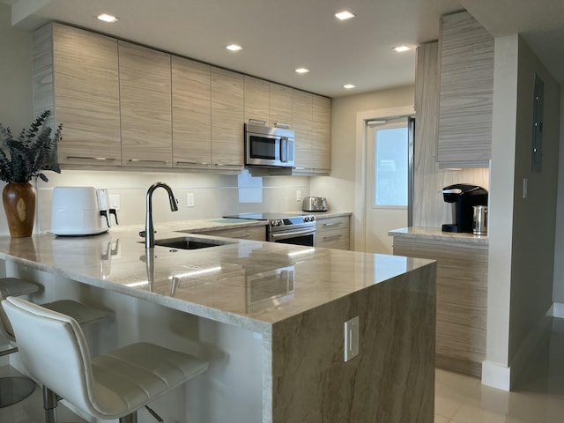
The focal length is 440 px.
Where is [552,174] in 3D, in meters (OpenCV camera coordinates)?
(2.30, -0.31, 3.70)

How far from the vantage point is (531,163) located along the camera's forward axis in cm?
289

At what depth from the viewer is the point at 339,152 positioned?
5145 millimetres

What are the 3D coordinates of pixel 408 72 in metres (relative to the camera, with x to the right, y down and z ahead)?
(1.17, -1.28, 4.03)

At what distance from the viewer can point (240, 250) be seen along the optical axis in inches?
81.5

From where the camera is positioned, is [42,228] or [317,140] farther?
[317,140]

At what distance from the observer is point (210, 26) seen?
2.89m

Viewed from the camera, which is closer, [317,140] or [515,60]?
[515,60]

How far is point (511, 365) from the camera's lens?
8.53 feet

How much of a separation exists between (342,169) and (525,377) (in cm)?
298

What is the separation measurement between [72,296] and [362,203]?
340 cm

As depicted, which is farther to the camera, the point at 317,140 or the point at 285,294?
the point at 317,140

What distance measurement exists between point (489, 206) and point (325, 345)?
1.84 metres

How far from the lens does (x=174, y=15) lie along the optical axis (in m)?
2.70

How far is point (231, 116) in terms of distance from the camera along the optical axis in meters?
3.94

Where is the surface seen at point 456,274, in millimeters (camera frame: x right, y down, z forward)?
(1102, 399, 2754)

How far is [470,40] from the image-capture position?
2668 mm

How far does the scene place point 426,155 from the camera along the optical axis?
125 inches

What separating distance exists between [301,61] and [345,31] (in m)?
0.77

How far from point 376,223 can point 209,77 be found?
244 centimetres

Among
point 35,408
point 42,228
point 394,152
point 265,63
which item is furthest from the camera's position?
point 394,152

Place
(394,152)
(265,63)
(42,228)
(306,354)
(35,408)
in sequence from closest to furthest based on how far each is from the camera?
(306,354) → (35,408) → (42,228) → (265,63) → (394,152)

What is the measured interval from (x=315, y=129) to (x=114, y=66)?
8.10 feet
